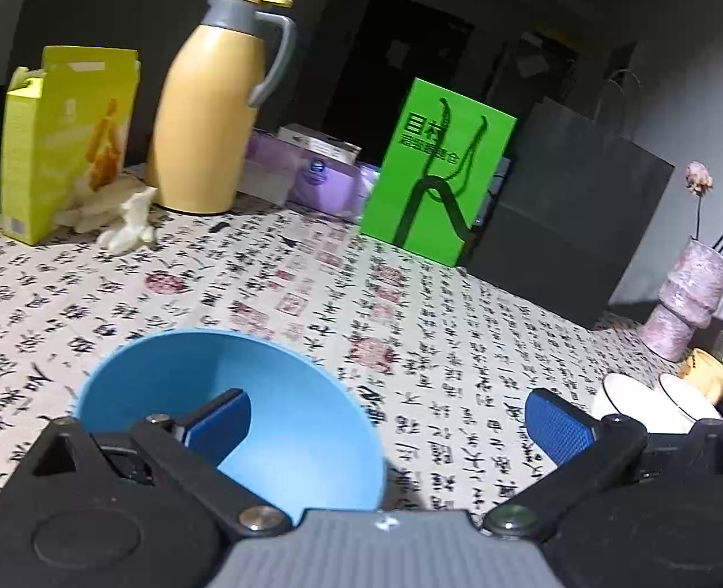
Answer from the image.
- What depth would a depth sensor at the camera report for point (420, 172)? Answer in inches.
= 26.9
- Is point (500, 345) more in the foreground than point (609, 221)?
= yes
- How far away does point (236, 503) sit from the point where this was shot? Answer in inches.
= 2.6
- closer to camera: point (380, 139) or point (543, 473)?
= point (543, 473)
